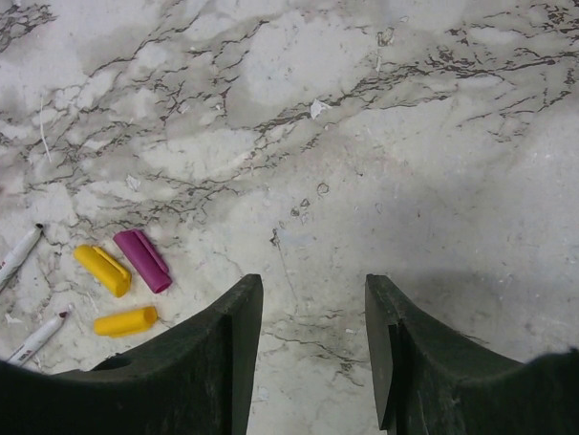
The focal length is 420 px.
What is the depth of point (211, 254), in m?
0.224
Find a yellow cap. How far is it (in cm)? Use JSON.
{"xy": [109, 271], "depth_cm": 24.4}
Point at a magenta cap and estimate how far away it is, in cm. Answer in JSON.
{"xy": [132, 242], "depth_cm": 23.3}
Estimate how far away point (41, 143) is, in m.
0.267
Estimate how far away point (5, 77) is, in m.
0.274
